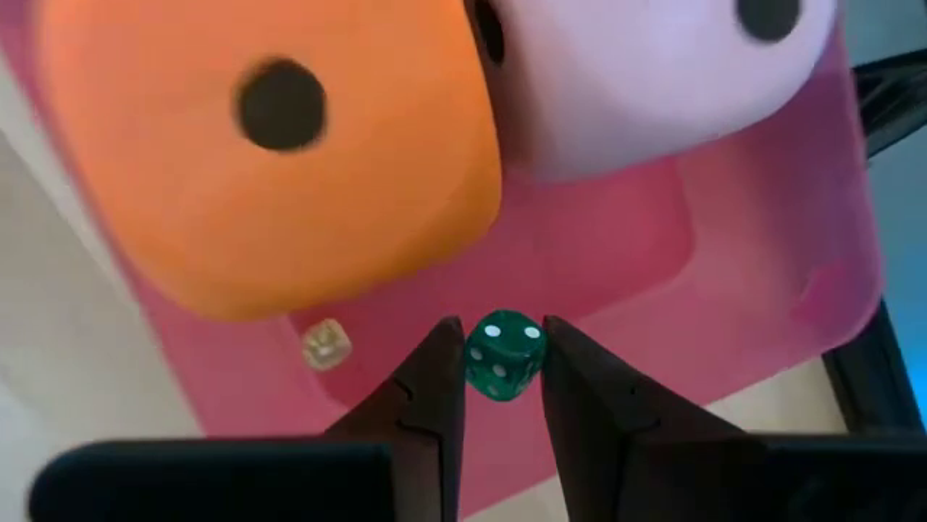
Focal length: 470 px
Query: If something were placed exactly halfway between the tiny pale die @ <326, 344> and the tiny green die @ <506, 360>, would it appear to the right of the tiny pale die @ <326, 344>?
Result: Yes.
Query: Were the orange die @ <277, 145> and the tiny green die @ <506, 360> swapped, would the camera then see the tiny green die @ <506, 360> to the right or left of the orange die @ <277, 145>?
Result: Left.
Query: Sorting objects by depth in ascending order, with depth measured from the camera, which comes last, the tiny pale die @ <326, 344> or the orange die @ <277, 145>?
Result: The tiny pale die.
Query: What sign is the orange die @ <277, 145>'s horizontal offset from centre if leftward counts as positive, positive or negative?
Result: Positive.
